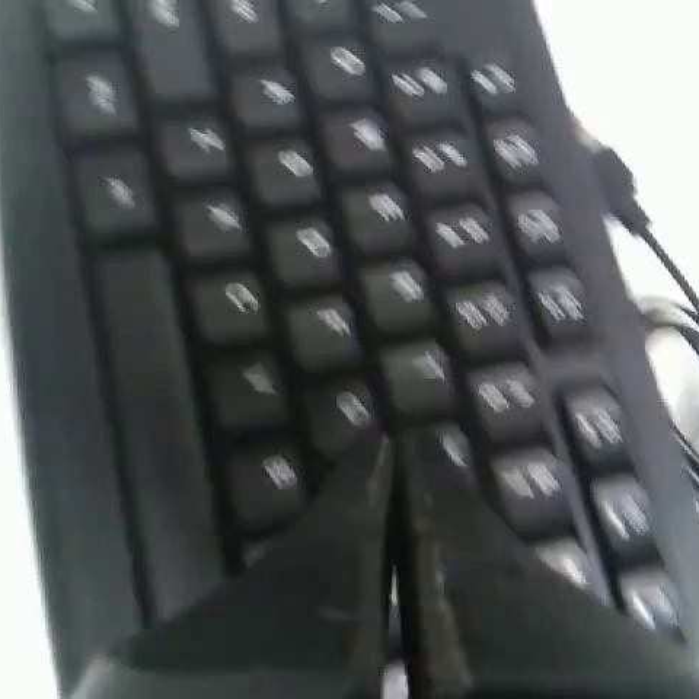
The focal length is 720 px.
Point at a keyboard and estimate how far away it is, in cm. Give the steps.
Location: (303, 224)
Endpoints: (13, 348), (642, 348)
Span in pixels = 642 − 13 = 629 px
Physical span ≈ 14.3 cm
Depth = focal length × physical span ÷ span in pixels = 720 × 14.3 ÷ 629 = 16.4 cm
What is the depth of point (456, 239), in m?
0.169
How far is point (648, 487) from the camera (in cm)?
16.2
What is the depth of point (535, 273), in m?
0.170
